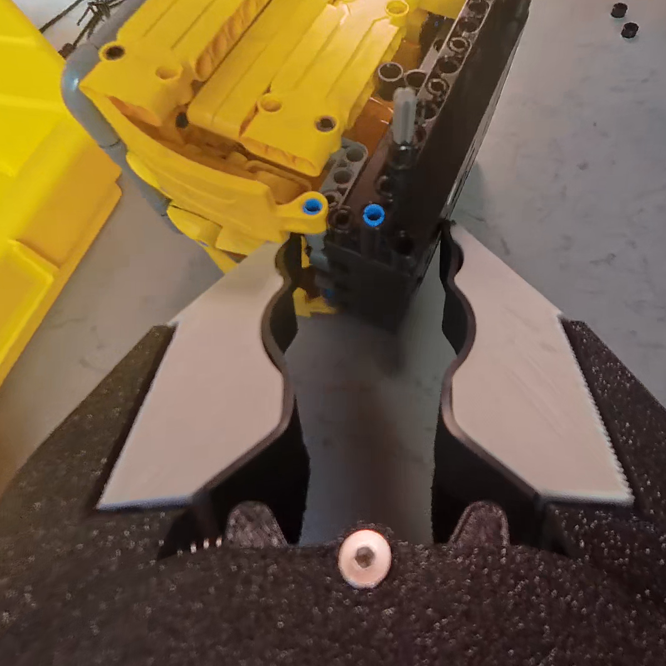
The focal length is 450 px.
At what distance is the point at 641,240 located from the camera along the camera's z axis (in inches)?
6.65

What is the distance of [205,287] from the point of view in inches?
7.86

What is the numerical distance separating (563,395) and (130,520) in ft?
0.225

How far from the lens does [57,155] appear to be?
169 millimetres

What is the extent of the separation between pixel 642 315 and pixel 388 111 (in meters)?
0.124

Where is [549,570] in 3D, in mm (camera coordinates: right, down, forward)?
(25, 26, 53)

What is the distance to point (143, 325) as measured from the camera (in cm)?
19.9

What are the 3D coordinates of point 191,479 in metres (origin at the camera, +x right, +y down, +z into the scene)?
(-0.020, 0.020, 0.070)

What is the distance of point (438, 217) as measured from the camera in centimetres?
11.3

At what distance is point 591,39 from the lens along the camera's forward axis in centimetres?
20.5

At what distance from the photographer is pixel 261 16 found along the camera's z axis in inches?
4.85

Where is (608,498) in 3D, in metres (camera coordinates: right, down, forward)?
(0.039, 0.022, 0.063)

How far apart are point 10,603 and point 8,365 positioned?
163mm

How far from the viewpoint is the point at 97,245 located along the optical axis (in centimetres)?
21.7

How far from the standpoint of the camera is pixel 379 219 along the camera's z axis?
10.7 cm

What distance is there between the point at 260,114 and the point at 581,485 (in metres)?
0.108

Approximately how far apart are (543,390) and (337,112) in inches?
3.33

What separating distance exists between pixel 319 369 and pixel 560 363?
108 millimetres
